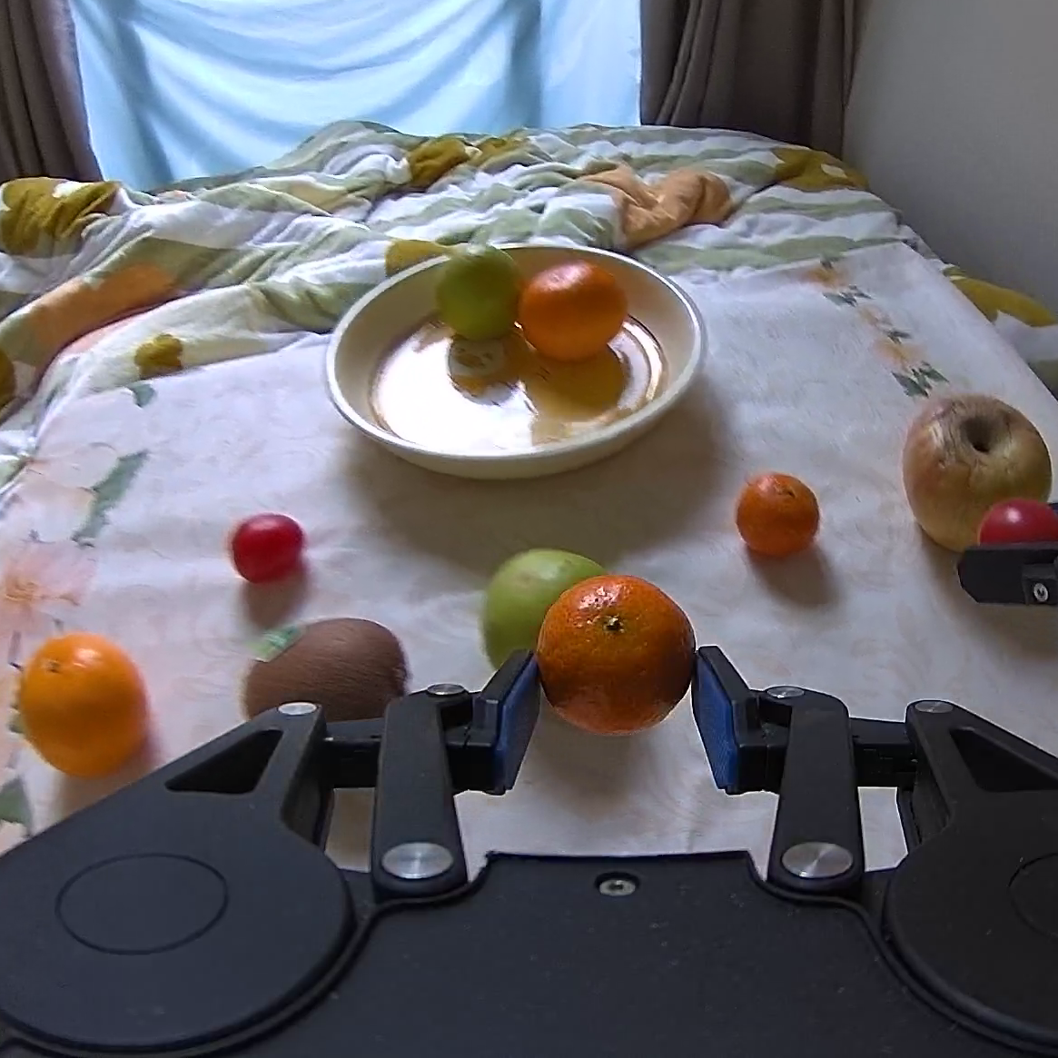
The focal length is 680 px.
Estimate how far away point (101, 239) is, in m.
0.698
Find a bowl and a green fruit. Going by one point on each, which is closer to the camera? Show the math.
Bowl: pixel (458, 408), depth ≈ 33.0 cm
Green fruit: pixel (533, 580), depth ≈ 21.8 cm
Compare the depths: 21.8 < 33.0
Answer: green fruit
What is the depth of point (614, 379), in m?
0.345
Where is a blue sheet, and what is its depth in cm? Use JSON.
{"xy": [482, 2], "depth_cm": 111.9}
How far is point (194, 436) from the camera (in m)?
0.324
